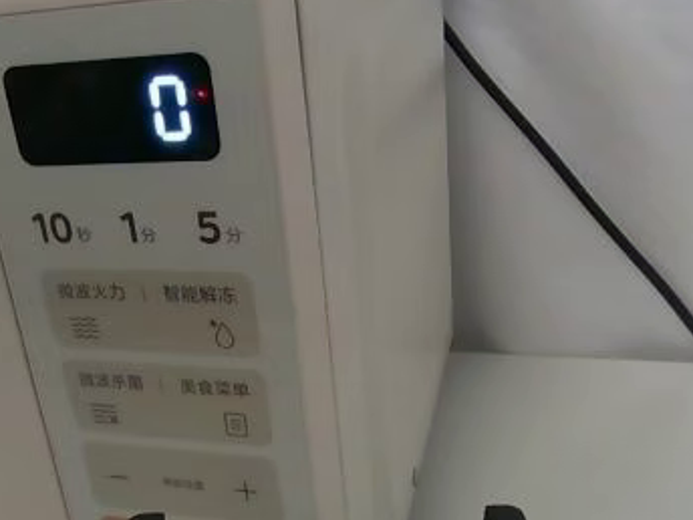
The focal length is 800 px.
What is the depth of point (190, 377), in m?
0.21
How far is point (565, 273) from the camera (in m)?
0.48
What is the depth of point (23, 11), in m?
0.18
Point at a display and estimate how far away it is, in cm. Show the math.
Pixel: (111, 111)
Endpoints: (107, 58), (115, 165)
Size in pixels = √((115 - 107)² + (165 - 58)²) = 107 px
Physical size ≈ 2.4 cm
Distance = focal length · physical size / size in pixels = 800 · 2.4 / 107 = 17.9 cm
